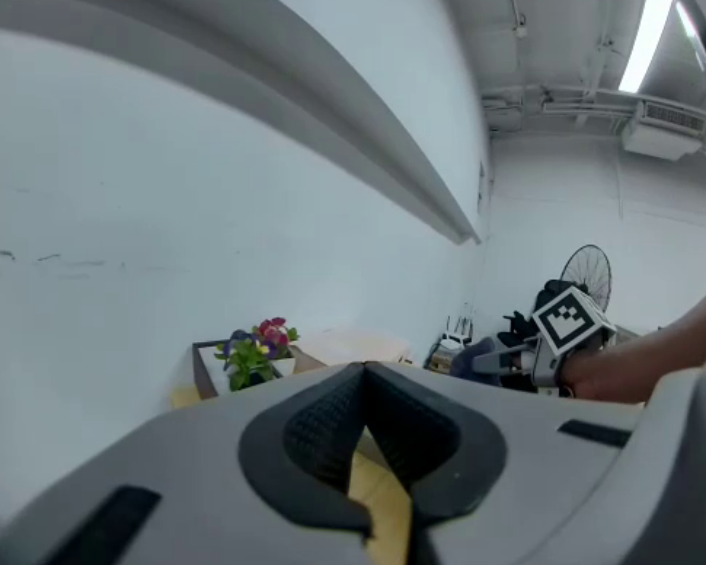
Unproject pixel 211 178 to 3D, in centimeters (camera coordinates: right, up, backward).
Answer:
(-27.5, 19.4, -35.6)

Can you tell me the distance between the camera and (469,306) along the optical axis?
8.567ft

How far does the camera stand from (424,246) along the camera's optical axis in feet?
4.216

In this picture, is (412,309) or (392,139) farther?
(412,309)

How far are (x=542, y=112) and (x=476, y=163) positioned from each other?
1.359 metres

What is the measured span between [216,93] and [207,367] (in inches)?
20.18

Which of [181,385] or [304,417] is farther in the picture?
[181,385]

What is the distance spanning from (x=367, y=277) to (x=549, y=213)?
270.4 centimetres

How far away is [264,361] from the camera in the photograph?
35.9 cm

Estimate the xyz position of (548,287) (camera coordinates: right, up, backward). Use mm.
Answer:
(2181, -112, -1980)

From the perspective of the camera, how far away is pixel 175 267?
347 mm

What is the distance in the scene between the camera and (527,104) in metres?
1.530

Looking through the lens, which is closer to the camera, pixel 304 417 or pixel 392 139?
pixel 304 417

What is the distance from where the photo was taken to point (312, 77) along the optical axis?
396 mm

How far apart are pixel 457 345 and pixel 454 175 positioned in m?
1.484

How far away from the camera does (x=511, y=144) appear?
217.1 centimetres

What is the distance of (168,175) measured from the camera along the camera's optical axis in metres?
0.293

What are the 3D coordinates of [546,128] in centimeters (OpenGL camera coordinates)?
(242.6, 185.9, -177.4)

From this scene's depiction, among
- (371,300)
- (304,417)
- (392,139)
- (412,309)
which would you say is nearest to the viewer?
(304,417)

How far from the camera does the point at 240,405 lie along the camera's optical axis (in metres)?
0.074

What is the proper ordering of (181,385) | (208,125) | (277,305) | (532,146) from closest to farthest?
1. (208,125)
2. (181,385)
3. (277,305)
4. (532,146)

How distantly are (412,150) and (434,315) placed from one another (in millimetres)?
1400

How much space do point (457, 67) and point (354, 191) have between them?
1.276 m
